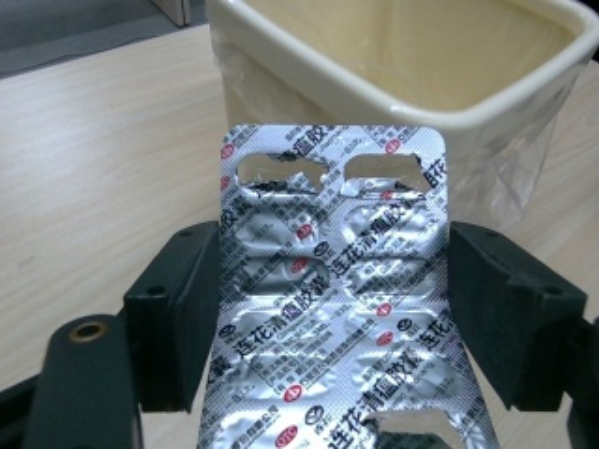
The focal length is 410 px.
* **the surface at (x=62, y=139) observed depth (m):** 0.33
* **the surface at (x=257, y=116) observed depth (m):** 0.20
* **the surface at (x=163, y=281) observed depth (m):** 0.07
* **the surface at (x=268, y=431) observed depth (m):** 0.07
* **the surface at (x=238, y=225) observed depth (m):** 0.09
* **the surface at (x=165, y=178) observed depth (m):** 0.31
